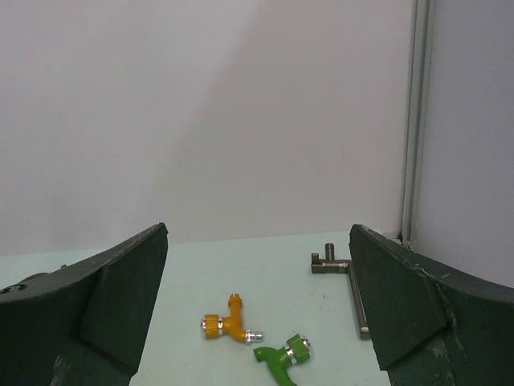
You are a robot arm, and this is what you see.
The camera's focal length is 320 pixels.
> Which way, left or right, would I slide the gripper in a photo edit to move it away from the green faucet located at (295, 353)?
Left.
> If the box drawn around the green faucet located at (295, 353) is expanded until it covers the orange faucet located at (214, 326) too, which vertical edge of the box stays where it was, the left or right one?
Right.
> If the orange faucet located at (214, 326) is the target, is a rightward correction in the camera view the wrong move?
Yes.
